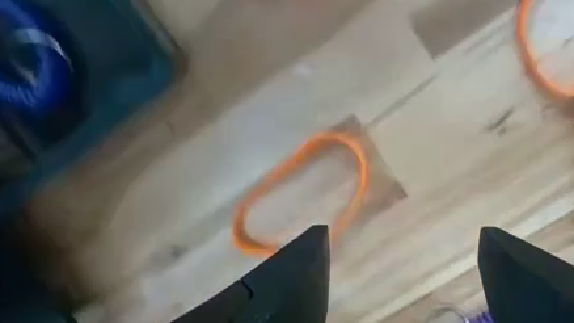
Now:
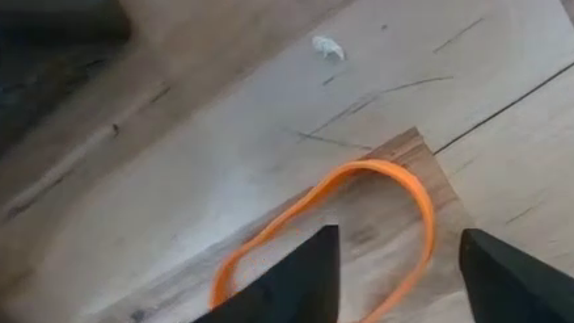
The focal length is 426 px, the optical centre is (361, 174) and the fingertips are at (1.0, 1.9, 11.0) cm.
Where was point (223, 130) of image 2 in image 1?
[241, 123]
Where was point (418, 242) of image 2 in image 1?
[358, 183]
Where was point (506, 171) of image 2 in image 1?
[405, 137]
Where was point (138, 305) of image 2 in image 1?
[177, 244]
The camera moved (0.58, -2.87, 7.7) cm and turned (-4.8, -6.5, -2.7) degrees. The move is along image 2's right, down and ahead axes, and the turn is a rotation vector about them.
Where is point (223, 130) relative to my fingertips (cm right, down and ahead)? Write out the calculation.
Same point in image 1: (241, 123)
Lens distortion: small
Without the rotation = (241, 123) rotated by (4.8, 6.5, 2.7) degrees = (294, 84)
Disparity in x = 294 - 223 = 71 px
Pixels from centre = 294 - 361 = -67 px
Depth = (focal length × move right - pixels from centre × move ahead) / disparity = (426 × 0.58 - (-67) × 7.7) / 71 = (247.08 - (-515.9)) / 71 = 762.98 / 71 = 10.7 cm
Right of the camera = (x - centre x) × depth / focal length = (223 - 361) × 10.7 / 426 = -3.5 cm
Down from the camera = (y - centre y) × depth / focal length = (130 - 174) × 10.7 / 426 = -1.1 cm
Offset = (right, down, depth) - fingertips = (-3.5, -1.1, 10.7) - (1.0, 1.9, 11.0) = (-4.5, -3.0, -0.3) cm
Between the fingers? no
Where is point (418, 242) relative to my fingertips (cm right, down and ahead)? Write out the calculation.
Same point in image 1: (358, 183)
Lens distortion: small
Without the rotation = (358, 183) rotated by (4.8, 6.5, 2.7) degrees = (407, 148)
Disparity in y = 148 - 242 = -94 px
Pixels from centre = 148 - 174 = -26 px
Depth = (focal length × move down - pixels from centre × move ahead) / disparity = (426 × (-2.87) - (-26) × 7.7) / (-94) = (-1222.62 - (-200.2)) / (-94) = -1022.42 / (-94) = 10.9 cm
Right of the camera = (x - centre x) × depth / focal length = (418 - 361) × 10.9 / 426 = 1.5 cm
Down from the camera = (y - centre y) × depth / focal length = (242 - 174) × 10.9 / 426 = 1.7 cm
Offset = (right, down, depth) - fingertips = (1.5, 1.7, 10.9) - (1.0, 1.9, 11.0) = (0.5, -0.2, -0.1) cm
Between the fingers? yes
